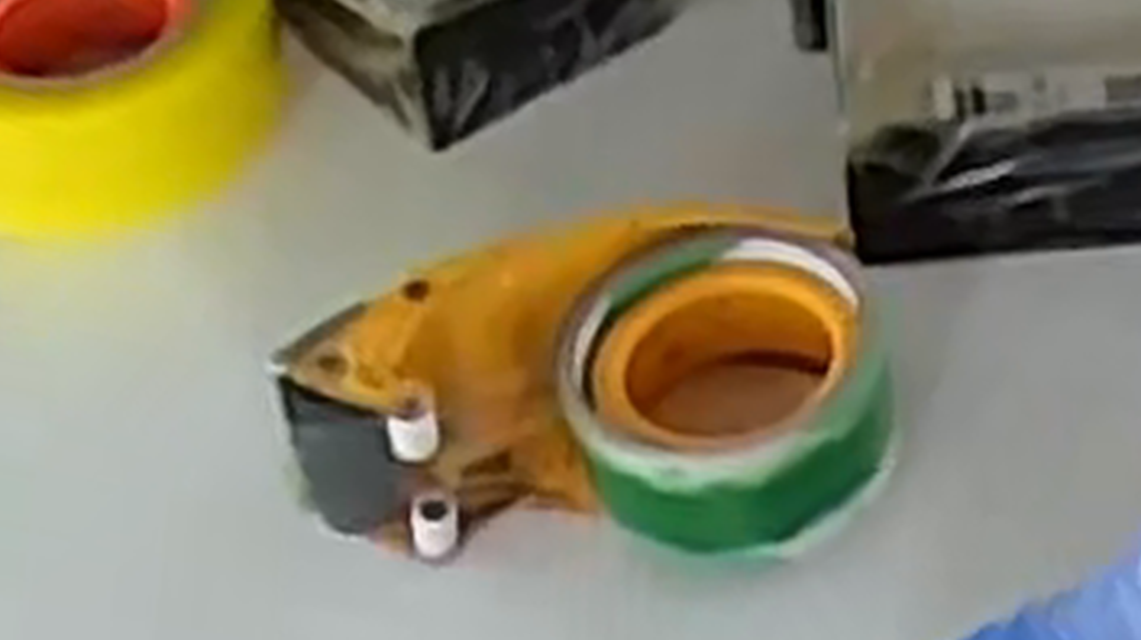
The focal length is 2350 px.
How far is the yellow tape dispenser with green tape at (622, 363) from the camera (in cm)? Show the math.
Edges: (274, 387), (892, 371)
Real span ~ 16.0 cm
Span in pixels = sqrt((892 - 274)**2 + (387 - 371)**2) = 618 px
Depth = focal length * real span / span in pixels = 2350 * 16.0 / 618 = 60.8 cm
